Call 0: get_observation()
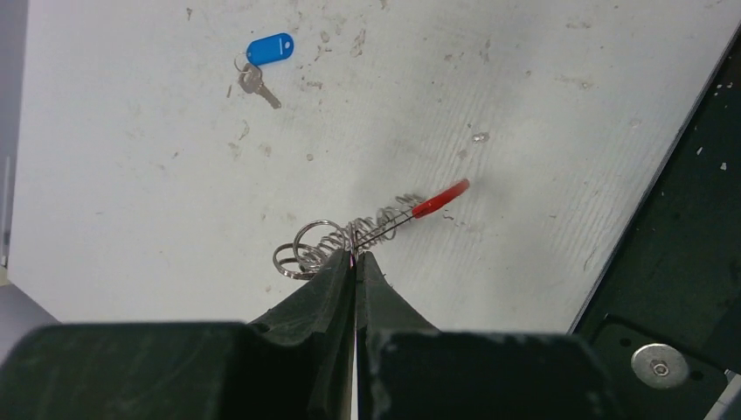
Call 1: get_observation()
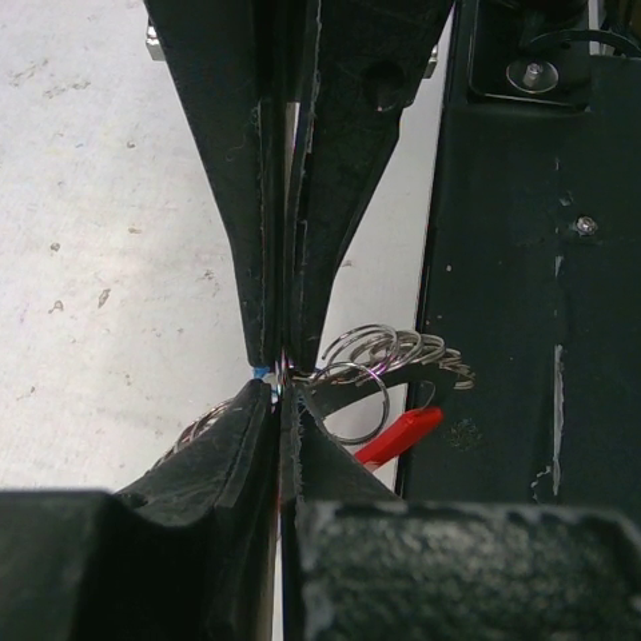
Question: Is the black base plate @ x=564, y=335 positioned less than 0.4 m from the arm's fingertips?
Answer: yes

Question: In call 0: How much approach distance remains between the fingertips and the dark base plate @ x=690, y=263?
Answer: 0.042 m

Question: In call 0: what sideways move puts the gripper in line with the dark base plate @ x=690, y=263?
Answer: 0.201 m to the right

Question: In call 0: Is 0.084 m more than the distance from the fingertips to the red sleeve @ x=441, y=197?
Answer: no

